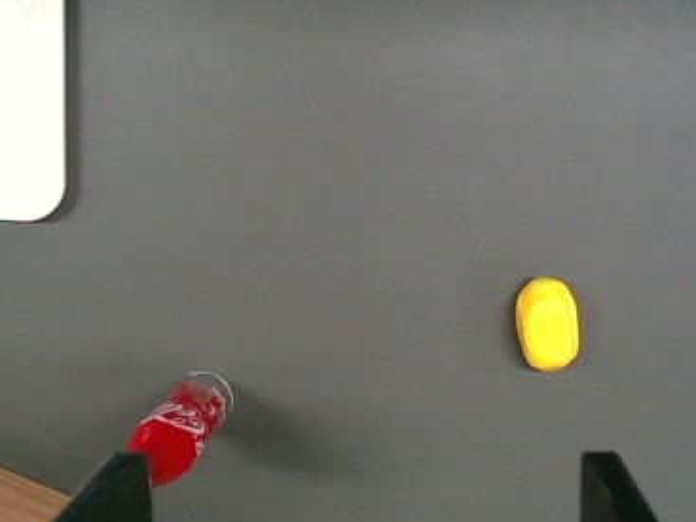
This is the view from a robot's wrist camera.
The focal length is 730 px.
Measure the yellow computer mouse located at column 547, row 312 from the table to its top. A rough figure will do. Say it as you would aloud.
four centimetres
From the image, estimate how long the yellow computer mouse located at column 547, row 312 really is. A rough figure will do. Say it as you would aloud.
eight centimetres
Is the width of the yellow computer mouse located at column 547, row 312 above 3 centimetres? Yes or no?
yes
